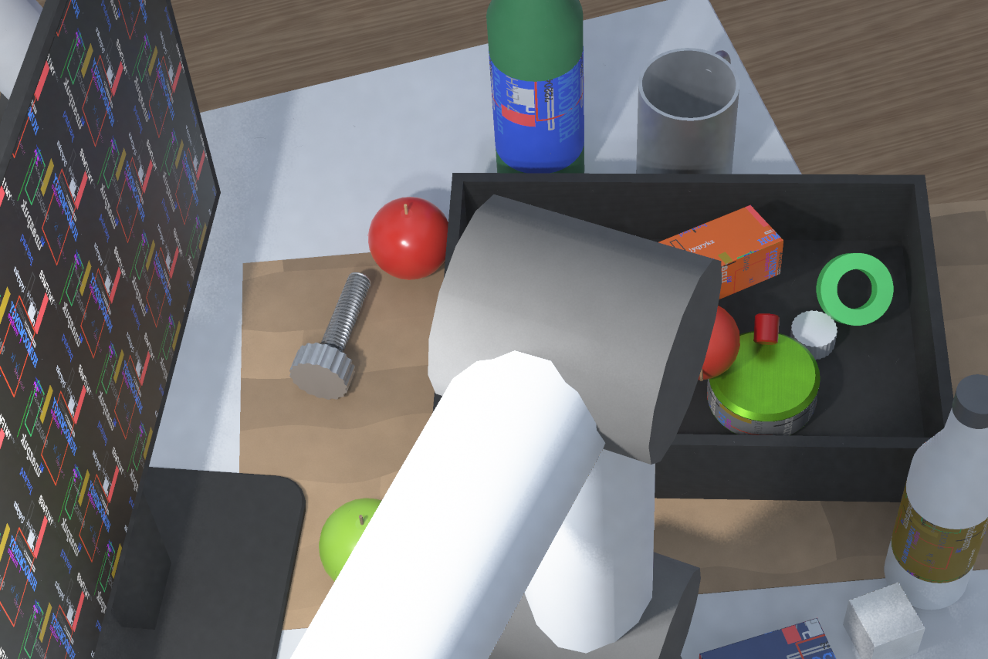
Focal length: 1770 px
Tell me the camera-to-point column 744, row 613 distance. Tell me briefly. That's 1.28 meters.
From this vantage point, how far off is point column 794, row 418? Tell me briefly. Approximately 1.34 meters.
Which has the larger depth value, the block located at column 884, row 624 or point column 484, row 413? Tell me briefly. The block located at column 884, row 624 lies farther out.
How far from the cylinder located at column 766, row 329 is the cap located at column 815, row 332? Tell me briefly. About 0.06 meters.
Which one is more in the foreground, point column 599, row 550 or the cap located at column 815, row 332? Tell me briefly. I'd say point column 599, row 550.
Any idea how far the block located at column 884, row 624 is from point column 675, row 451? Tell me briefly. approx 0.19 meters
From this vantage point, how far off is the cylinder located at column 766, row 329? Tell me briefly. It's 1.35 meters away.
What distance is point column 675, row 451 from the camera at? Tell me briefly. Its depth is about 1.28 meters.
